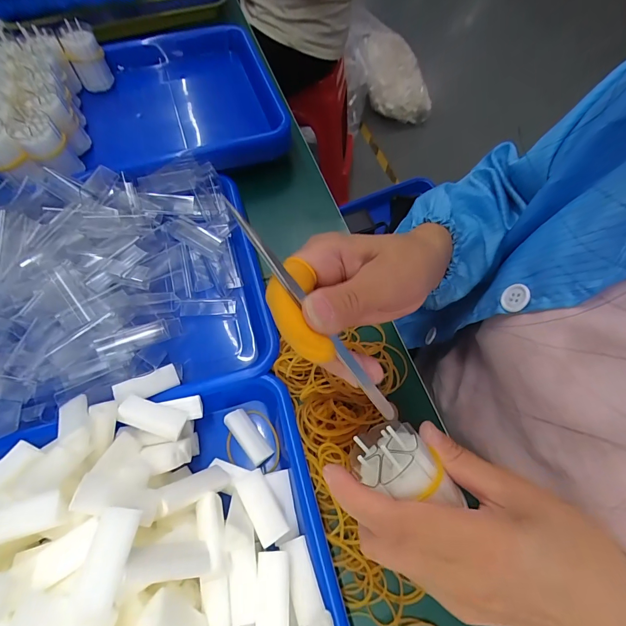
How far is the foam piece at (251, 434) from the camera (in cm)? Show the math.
Edges: (230, 411), (266, 460)
Actual size parallel to the image plane ≈ 4.8 cm
Size in the image = √((266 - 230)² + (460 - 411)²) = 61 px
Focal length ≈ 350 px
Depth = focal length · actual size / size in the image = 350 · 4.8 / 61 = 27.5 cm
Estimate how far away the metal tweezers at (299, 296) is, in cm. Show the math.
Edges: (225, 202), (394, 420)
Actual size parallel to the image plane ≈ 13.6 cm
Size in the image = √((394 - 225)² + (420 - 202)²) = 276 px
Depth = focal length · actual size / size in the image = 350 · 13.6 / 276 = 17.2 cm
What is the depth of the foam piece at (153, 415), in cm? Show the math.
Edges: (119, 405), (183, 428)
Actual size parallel to the image plane ≈ 5.0 cm
Size in the image = √((183 - 119)² + (428 - 405)²) = 68 px
Depth = focal length · actual size / size in the image = 350 · 5.0 / 68 = 25.7 cm
